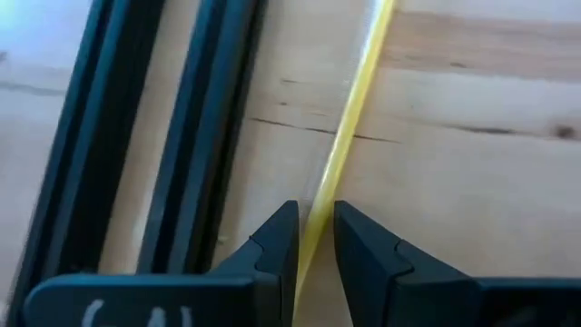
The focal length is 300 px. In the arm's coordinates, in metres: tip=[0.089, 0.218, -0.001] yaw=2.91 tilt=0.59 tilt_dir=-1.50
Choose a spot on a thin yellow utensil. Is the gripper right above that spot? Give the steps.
Thin yellow utensil: at (321, 212)
Going straight down, the gripper lands at: (319, 217)
Offset right in the picture ≈ 0.001 m
Offset up in the picture ≈ 0.001 m
Picture right, in the arm's axes = (cos(yaw), sin(yaw)) = (cos(2.91), sin(2.91)) = (-0.973, 0.230)
Picture up, in the arm's axes = (-sin(yaw), cos(yaw)) = (-0.230, -0.973)
Move = offset right × picture right + offset up × picture up = 0.001 × (-0.973, 0.230) + 0.001 × (-0.230, -0.973) = (-0.001, -0.001) m
Target = tip + move = (0.089, 0.218) + (-0.001, -0.001) = (0.088, 0.217) m
Length of the move = √((-0.001)² + (-0.001)²) = 0.001 m
Lined up (within 0.02 m)? 0.001 < 0.02, so yes
